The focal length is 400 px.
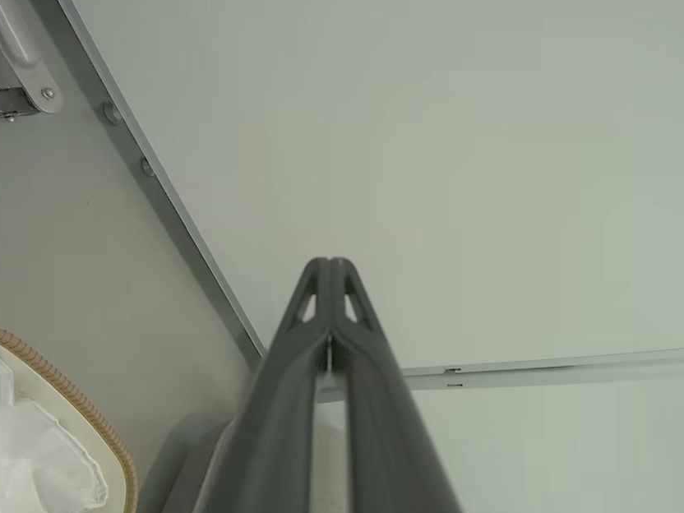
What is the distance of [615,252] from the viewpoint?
2.078 ft

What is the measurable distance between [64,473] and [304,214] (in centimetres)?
45.6

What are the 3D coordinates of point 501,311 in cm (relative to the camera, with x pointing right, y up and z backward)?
(28.6, -9.9, -73.6)

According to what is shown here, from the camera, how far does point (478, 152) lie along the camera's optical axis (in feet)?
1.85

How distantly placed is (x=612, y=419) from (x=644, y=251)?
43.8 centimetres

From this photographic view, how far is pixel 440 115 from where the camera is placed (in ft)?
1.77

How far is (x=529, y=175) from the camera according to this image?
1.883 feet

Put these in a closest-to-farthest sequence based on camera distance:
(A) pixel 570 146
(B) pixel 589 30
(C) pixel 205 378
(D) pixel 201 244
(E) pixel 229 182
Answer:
(B) pixel 589 30 < (A) pixel 570 146 < (E) pixel 229 182 < (D) pixel 201 244 < (C) pixel 205 378

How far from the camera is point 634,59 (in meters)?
0.47

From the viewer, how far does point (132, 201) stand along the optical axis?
66.3 cm

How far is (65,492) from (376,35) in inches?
24.74

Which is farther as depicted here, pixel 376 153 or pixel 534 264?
pixel 534 264

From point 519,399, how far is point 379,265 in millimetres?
447

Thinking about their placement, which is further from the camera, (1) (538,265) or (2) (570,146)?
(1) (538,265)

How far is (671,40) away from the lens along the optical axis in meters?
0.45

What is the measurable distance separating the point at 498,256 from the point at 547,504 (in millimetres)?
843

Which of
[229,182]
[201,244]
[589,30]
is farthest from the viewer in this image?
[201,244]

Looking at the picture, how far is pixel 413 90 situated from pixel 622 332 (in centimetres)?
57.8

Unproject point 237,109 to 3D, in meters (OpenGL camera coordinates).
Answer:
(-0.149, 0.211, -0.560)

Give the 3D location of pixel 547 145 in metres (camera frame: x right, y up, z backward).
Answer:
(0.275, 0.149, -0.545)

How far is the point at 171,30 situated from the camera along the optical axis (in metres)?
0.50

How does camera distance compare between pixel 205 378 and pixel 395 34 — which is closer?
pixel 395 34

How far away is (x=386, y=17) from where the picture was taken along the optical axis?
476 mm
